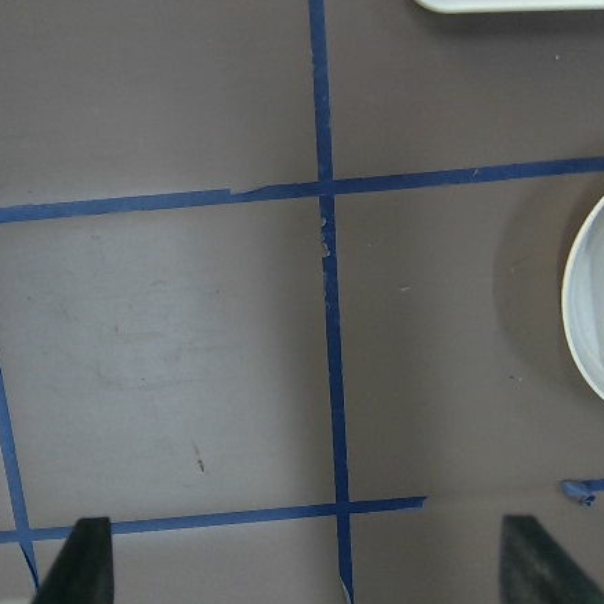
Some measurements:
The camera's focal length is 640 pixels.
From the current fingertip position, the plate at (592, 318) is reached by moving 22.2 centimetres to the right, 1.8 centimetres up and 28.0 centimetres forward.
